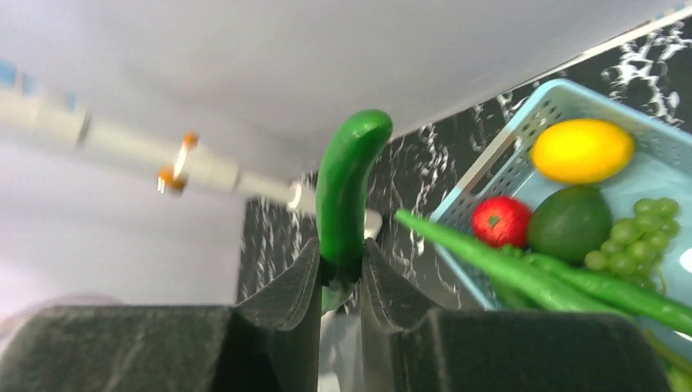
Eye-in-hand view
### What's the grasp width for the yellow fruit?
6.2 centimeters.

